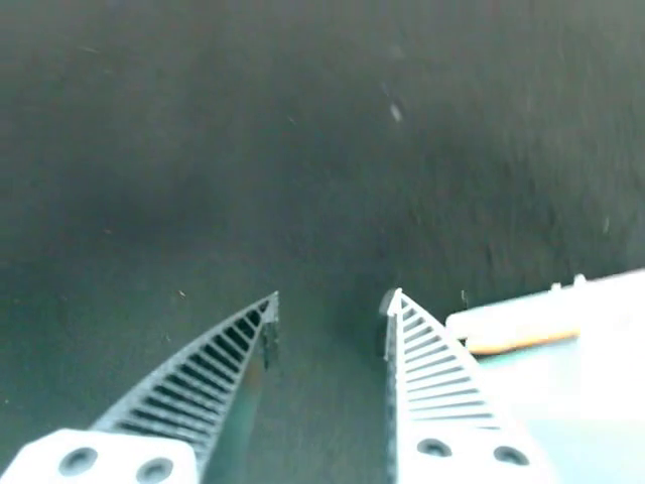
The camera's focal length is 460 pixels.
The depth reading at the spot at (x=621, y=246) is 0.250 meters.
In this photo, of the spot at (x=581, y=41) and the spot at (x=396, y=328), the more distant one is the spot at (x=581, y=41).
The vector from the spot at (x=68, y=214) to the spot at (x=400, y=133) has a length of 0.207 meters.
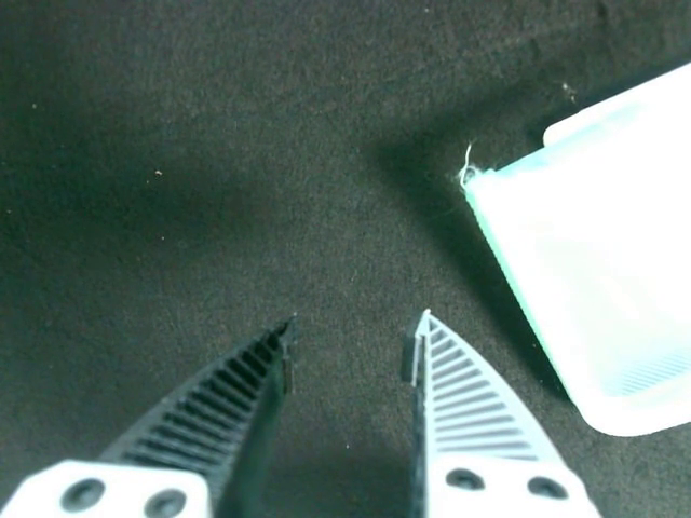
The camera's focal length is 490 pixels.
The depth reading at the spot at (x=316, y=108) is 0.191 meters.
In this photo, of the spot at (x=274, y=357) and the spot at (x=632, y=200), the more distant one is the spot at (x=632, y=200).
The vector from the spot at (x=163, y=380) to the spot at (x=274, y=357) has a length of 0.127 meters.
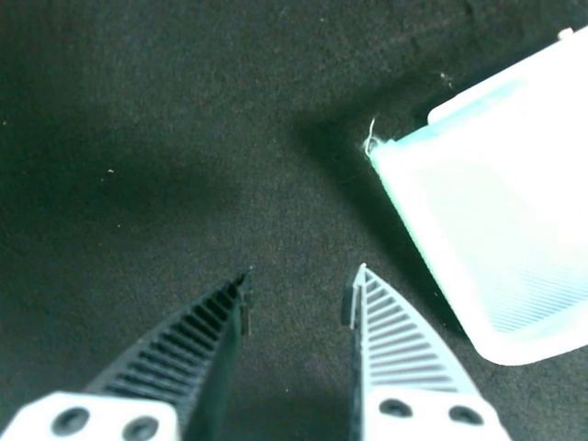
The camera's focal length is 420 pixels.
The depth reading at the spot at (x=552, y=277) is 0.188 meters.
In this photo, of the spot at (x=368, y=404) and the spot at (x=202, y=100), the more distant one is the spot at (x=202, y=100).
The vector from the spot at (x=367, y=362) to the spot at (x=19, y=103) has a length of 0.206 meters.
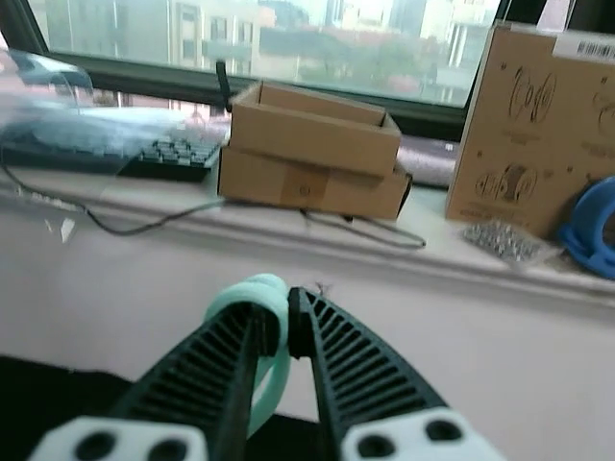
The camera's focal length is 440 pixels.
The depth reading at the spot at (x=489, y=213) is 0.538 meters.
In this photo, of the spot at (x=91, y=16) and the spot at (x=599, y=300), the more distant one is the spot at (x=91, y=16).
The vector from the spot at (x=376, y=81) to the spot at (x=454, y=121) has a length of 0.170 meters.
